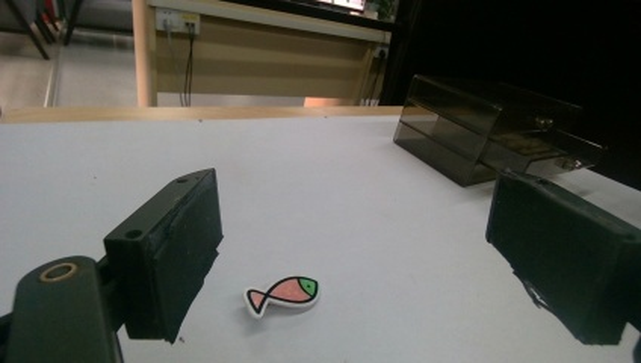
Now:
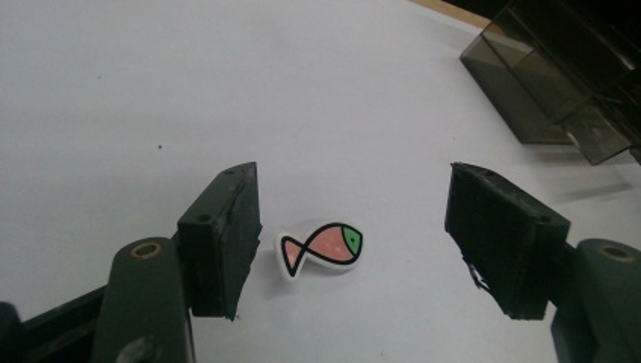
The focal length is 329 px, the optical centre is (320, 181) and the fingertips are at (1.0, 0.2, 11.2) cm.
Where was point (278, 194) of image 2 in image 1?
[245, 267]
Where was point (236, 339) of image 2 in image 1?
out of view
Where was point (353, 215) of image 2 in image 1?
[307, 270]
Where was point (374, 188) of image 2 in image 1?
[324, 248]
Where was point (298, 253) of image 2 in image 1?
[262, 299]
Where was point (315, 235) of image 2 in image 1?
[275, 286]
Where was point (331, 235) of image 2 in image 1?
[289, 284]
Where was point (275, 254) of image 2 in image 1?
[245, 305]
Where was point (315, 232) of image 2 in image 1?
[275, 284]
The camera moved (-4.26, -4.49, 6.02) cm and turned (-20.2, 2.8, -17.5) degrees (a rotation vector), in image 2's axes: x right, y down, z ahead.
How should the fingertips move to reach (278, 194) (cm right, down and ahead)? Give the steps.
Match in image 1: (245, 267)
Lens distortion: small
Without the rotation = (245, 267) rotated by (20.2, -2.8, 17.5) degrees = (225, 122)
Parallax in y = 122 - 194 = -72 px
Pixels from centre = 122 - 181 = -59 px
Depth = (focal length · move down - pixels from centre · move ahead) / parallax = (329 · (-4.49) - (-59) · 6.02) / (-72) = (-1477.21 - (-355.18)) / (-72) = -1122.03 / (-72) = 15.6 cm
Right of the camera = (x - centre x) · depth / focal length = (278 - 320) · 15.6 / 329 = -2.0 cm
Down from the camera = (y - centre y) · depth / focal length = (194 - 181) · 15.6 / 329 = 0.6 cm
Offset = (right, down, depth) - fingertips = (-2.0, 0.6, 15.6) - (1.0, 0.2, 11.2) = (-3.0, 0.4, 4.4) cm
If I closed now, would that point be between the fingertips? no
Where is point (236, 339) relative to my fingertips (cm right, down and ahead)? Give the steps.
Match in image 1: out of view, so can't triangulate
Depth ≈ 11.9 cm
Right of the camera = (x - centre x) · depth / focal length = (236 - 320) · 11.9 / 329 = -3.0 cm
Down from the camera = (y - centre y) · depth / focal length = (339 - 181) · 11.9 / 329 = 5.7 cm
Offset = (right, down, depth) - fingertips = (-3.0, 5.7, 11.9) - (1.0, 0.2, 11.2) = (-4.0, 5.5, 0.7) cm
If I closed now, would that point be between the fingertips? no
